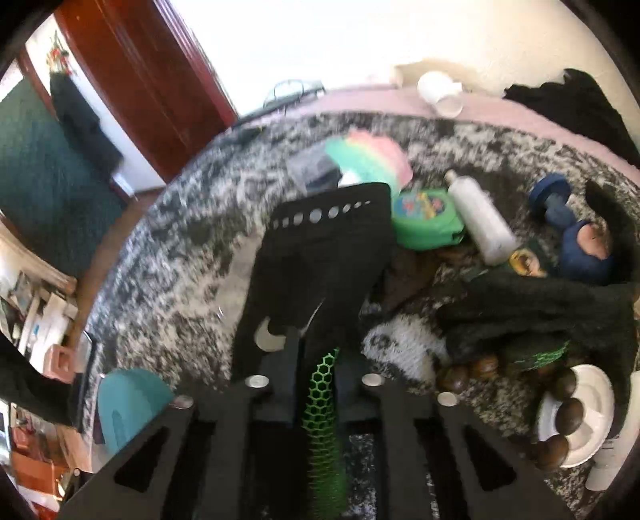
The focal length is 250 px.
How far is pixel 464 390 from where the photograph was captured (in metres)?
0.109

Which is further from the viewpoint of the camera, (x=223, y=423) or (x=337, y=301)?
(x=337, y=301)

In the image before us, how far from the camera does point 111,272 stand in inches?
12.08

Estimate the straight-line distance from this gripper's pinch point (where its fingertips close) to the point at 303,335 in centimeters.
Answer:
2.4

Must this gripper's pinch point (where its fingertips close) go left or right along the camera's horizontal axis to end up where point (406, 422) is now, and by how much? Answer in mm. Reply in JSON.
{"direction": "right", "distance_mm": 25}

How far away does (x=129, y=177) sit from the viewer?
157.8 centimetres

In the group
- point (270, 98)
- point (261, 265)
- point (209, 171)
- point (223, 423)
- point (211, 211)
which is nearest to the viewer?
point (223, 423)

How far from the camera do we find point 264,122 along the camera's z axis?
1.315 feet

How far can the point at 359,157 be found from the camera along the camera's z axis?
0.187 m

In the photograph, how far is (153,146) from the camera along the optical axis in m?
1.136

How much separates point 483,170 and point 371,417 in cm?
24.1

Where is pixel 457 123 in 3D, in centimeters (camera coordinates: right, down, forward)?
(18.2, -18.9, 23.3)

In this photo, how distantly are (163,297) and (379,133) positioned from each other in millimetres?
310

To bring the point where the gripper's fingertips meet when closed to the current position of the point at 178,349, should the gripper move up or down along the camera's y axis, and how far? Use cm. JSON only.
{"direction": "down", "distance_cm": 3.1}

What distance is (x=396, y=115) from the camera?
275 millimetres

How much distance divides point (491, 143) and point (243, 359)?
12.73 inches

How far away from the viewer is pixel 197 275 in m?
0.220

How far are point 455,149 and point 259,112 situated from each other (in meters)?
0.423

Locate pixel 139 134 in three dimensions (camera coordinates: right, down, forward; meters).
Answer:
(-1.078, -0.846, 1.048)

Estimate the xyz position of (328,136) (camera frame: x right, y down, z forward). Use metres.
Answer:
(0.019, -0.177, 0.286)

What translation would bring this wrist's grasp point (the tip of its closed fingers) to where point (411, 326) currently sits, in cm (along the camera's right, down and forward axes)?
(5.9, -0.2, 1.4)

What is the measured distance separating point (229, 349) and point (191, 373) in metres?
0.042

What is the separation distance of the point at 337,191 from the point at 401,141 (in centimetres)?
16.7

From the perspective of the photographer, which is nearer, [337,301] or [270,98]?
[337,301]

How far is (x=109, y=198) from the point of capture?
164.0 centimetres

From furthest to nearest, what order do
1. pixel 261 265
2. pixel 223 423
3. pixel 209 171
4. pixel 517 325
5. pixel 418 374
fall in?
pixel 209 171, pixel 261 265, pixel 418 374, pixel 517 325, pixel 223 423

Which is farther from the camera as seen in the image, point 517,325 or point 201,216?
point 201,216
